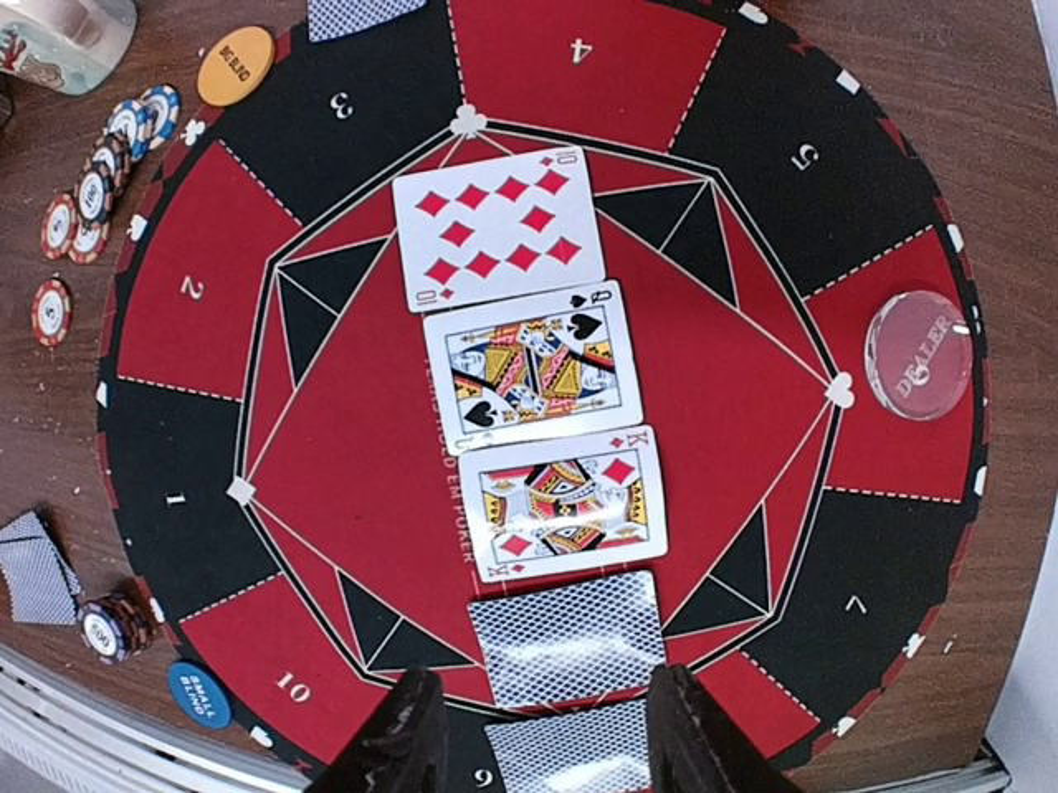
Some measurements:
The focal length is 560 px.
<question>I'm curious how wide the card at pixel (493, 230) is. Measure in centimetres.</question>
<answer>8.4 cm</answer>
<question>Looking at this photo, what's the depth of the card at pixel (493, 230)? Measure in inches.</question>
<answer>9.2 in</answer>
